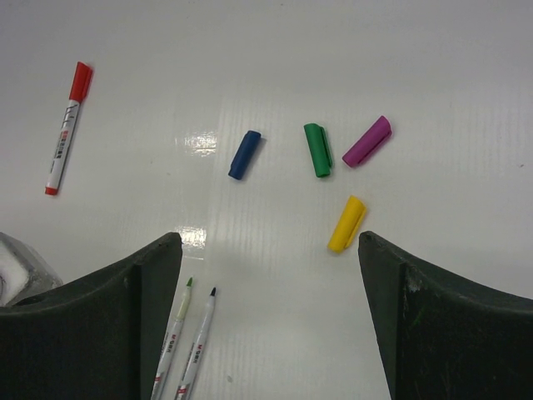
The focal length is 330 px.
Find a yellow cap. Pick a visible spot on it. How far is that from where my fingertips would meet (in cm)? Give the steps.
Where the fingertips would meet: pixel (269, 239), depth: about 15.0 cm
Yellow cap: pixel (354, 212), depth: about 23.2 cm
Ahead = object depth - fingertip depth = 23.2 - 15.0 = 8.2 cm
Right of the fingertips: about 5.9 cm
Down from the fingertips: about -1.0 cm
Total distance = sqrt(ahead^2 + right^2 + down^2) = sqrt(8.2^2 + 5.9^2 + (-1.0)^2) = 10.2 cm
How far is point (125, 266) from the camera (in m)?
0.102
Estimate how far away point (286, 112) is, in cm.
26.7
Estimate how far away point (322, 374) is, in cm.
23.0
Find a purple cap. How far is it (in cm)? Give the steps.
Location: (380, 131)
Edge pixels: (348, 165), (388, 123)
Apparent size = sqrt((388 - 348)^2 + (165 - 123)^2) = 58 px
Physical size: about 4.1 cm
Depth = focal length * physical size / apparent size = 330 * 4.1 / 58 = 23.3 cm
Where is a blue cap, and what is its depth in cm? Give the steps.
Location: (252, 137)
Edge pixels: (233, 177), (255, 132)
Apparent size = sqrt((255 - 233)^2 + (177 - 132)^2) = 50 px
Physical size: about 4.0 cm
Depth = focal length * physical size / apparent size = 330 * 4.0 / 50 = 26.4 cm
